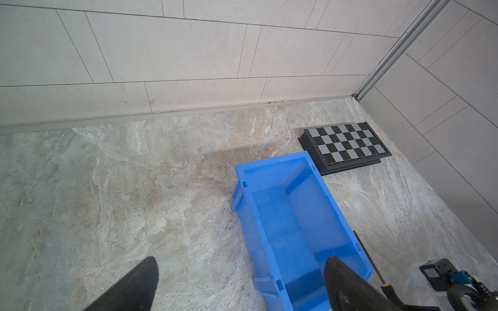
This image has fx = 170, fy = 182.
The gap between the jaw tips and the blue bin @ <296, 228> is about 32.4 cm.
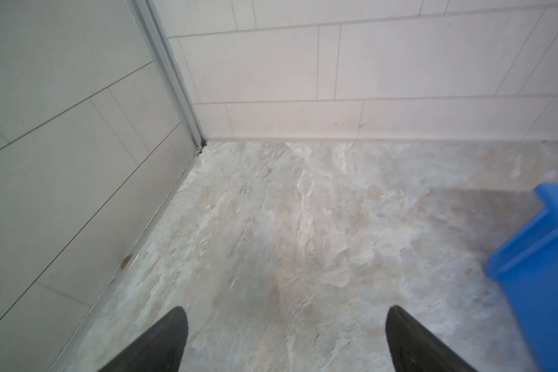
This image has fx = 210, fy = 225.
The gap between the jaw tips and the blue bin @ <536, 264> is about 25.6 cm.
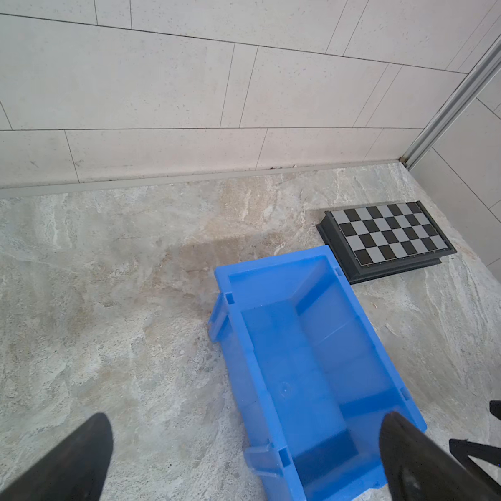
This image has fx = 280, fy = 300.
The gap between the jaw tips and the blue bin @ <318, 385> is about 32.2 cm.
